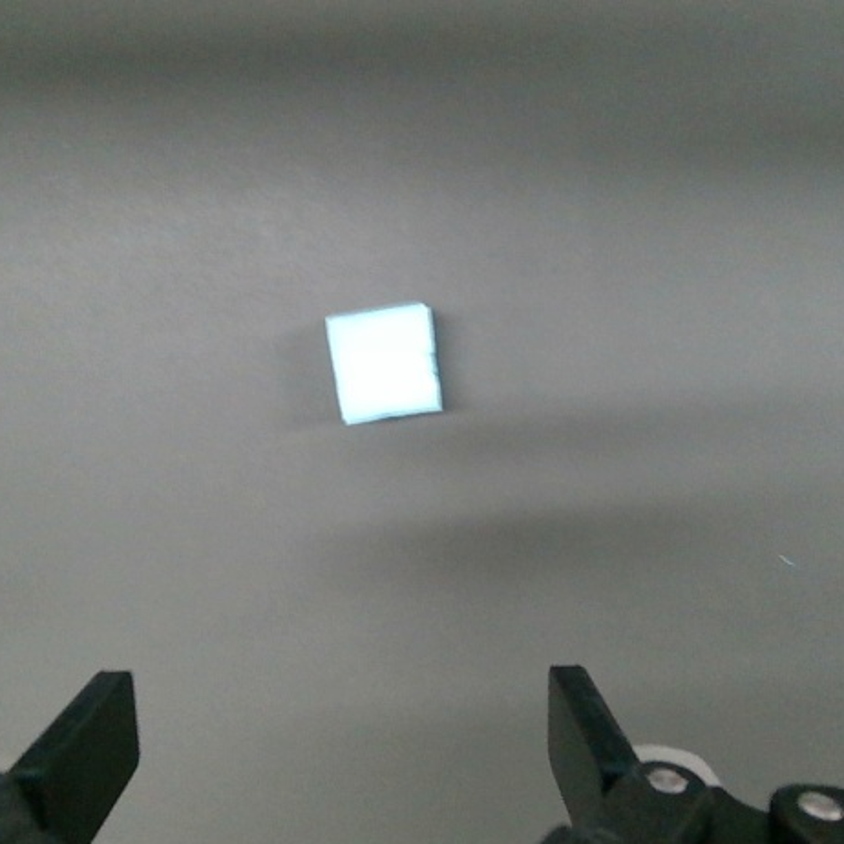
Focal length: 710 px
sideways offset of the light blue block at [380, 348] from fingertips:
Right: 5 millimeters.
the light blue block at [380, 348] axial distance ahead of gripper:
259 millimeters.
